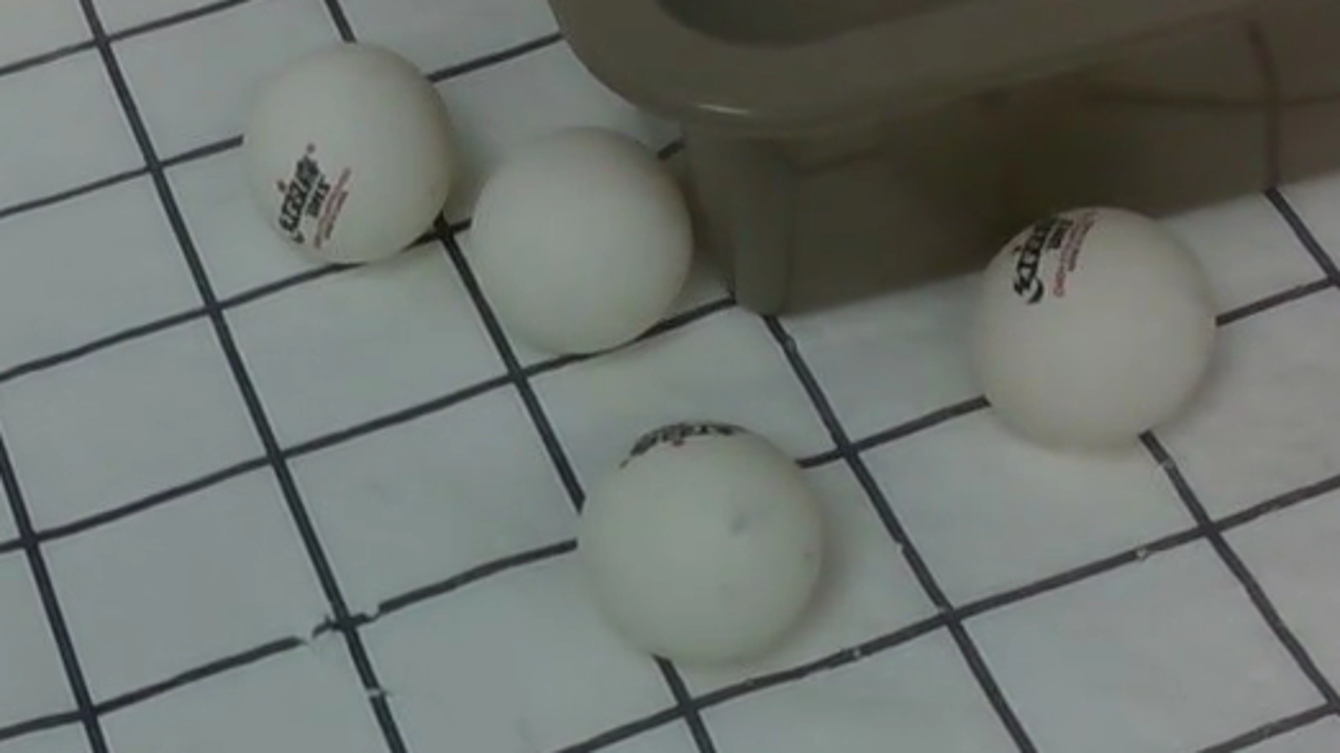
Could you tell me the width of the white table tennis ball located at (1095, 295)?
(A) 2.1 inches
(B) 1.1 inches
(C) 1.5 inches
(C) 1.5 inches

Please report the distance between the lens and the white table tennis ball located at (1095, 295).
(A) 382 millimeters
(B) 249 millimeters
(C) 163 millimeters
(A) 382 millimeters

